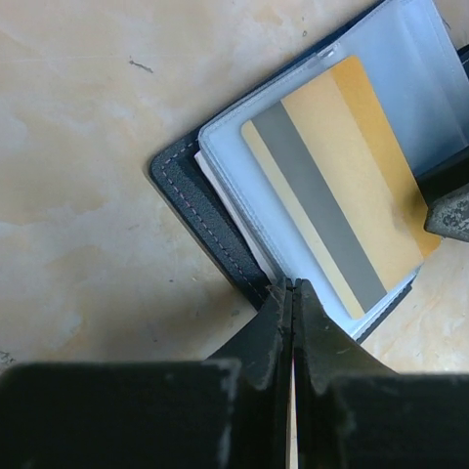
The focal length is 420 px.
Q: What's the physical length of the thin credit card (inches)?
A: 3.3
